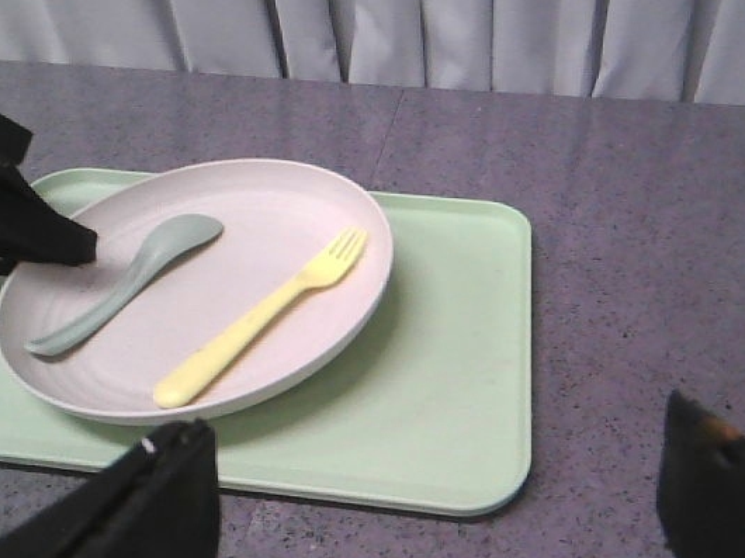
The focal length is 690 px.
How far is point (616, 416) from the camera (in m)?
0.369
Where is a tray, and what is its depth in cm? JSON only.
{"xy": [413, 422], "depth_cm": 36.1}
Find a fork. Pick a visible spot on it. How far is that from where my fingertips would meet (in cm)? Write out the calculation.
Where the fingertips would meet: pixel (437, 466), depth ~ 11.7 cm
Fork: pixel (189, 380), depth ~ 37.6 cm
Ahead = object depth - fingertip depth = 37.6 - 11.7 = 25.9 cm
Right of the fingertips ~ -12.8 cm
Down from the fingertips ~ 2.4 cm
Total distance = sqrt(ahead**2 + right**2 + down**2) = sqrt(25.9**2 + (-12.8)**2 + 2.4**2) = 29.0 cm
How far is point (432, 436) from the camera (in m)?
0.354
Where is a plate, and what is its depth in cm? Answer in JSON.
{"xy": [279, 208], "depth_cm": 49.3}
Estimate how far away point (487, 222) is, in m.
0.512
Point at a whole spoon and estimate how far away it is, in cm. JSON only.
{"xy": [179, 235], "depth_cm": 46.6}
